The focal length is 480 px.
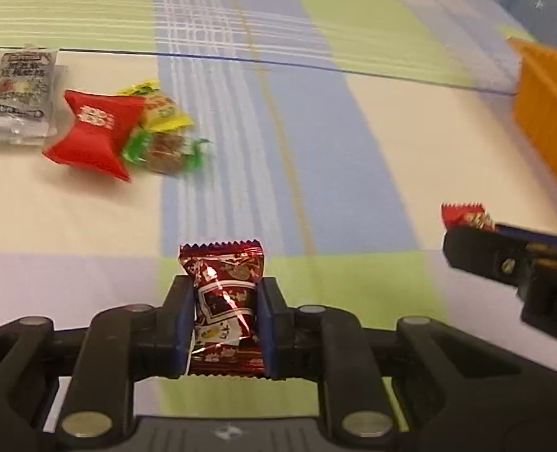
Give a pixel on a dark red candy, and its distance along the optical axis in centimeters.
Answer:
(224,317), 14.6 centimeters

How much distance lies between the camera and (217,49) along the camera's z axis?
35.0cm

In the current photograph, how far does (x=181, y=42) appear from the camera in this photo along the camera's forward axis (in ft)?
1.13

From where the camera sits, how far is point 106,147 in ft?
0.75

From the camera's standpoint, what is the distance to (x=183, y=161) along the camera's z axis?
26.7 centimetres

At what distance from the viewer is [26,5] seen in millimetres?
330

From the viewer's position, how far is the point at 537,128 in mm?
377

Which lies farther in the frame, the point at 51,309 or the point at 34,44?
the point at 34,44

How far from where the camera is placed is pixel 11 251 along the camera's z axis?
0.20 meters

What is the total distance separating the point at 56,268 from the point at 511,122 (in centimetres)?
39.6

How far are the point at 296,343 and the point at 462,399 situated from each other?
43mm

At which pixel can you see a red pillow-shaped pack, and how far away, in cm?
(99,134), 22.9 cm

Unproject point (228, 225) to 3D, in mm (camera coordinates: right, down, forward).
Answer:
(-26, 0, 249)

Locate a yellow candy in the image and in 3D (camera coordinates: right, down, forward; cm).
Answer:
(158, 104), at (-7.2, -7.3, 27.6)

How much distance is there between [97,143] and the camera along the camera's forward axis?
0.742 feet

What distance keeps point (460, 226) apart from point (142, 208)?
0.506 ft

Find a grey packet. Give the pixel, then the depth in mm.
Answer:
[19, 90], 240 mm

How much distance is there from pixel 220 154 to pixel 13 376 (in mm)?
221

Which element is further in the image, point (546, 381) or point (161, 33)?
point (161, 33)

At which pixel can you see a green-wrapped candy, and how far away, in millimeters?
(167, 149), 250 millimeters

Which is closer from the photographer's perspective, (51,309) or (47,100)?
(51,309)

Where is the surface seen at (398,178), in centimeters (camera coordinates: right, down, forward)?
(7.9, -3.0, 31.0)
